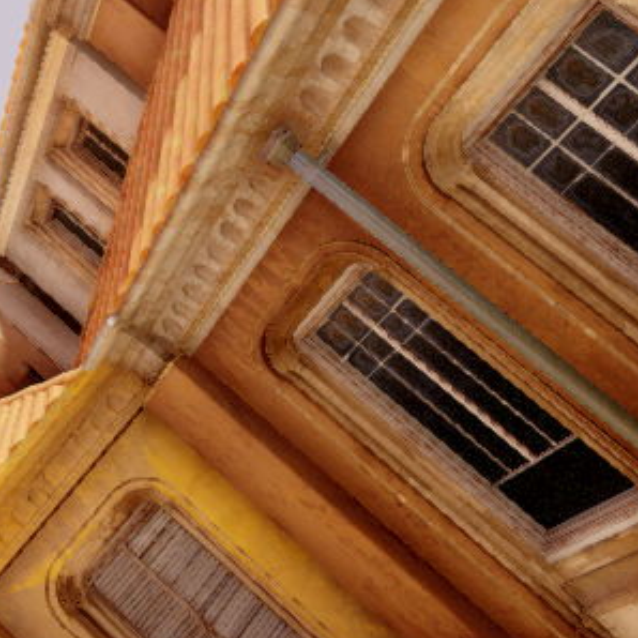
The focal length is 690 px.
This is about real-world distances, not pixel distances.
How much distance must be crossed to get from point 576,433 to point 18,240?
910 cm

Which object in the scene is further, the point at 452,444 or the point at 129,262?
the point at 452,444

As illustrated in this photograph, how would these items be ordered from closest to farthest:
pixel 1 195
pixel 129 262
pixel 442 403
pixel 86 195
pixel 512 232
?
pixel 512 232 → pixel 129 262 → pixel 442 403 → pixel 86 195 → pixel 1 195

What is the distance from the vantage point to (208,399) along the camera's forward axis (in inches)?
239

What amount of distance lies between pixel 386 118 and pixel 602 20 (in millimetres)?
1276

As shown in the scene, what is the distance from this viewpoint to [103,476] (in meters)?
6.52

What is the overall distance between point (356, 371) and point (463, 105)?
2.56 meters

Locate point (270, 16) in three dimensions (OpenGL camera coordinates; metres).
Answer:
(-0.29, 1.72, -3.80)

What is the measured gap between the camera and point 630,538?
18.3 ft

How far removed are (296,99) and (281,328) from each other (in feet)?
6.72

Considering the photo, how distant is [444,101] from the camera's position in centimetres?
418

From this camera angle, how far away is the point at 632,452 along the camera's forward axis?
4.89 m

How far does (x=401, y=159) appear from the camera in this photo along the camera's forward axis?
4466 millimetres

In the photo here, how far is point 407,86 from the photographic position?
421 cm

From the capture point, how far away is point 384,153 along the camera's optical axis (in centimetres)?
449

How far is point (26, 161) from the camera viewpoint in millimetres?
9720

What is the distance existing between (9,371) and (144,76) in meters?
4.22

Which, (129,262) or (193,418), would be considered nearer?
(129,262)

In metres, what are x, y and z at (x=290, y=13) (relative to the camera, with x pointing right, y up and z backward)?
(-0.17, 1.70, -3.74)

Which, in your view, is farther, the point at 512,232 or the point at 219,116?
the point at 512,232

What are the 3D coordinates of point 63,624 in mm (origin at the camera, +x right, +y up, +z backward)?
(-2510, -2956, -6513)

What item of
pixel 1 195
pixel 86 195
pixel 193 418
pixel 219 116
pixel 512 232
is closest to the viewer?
pixel 219 116

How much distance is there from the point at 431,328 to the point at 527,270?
118cm
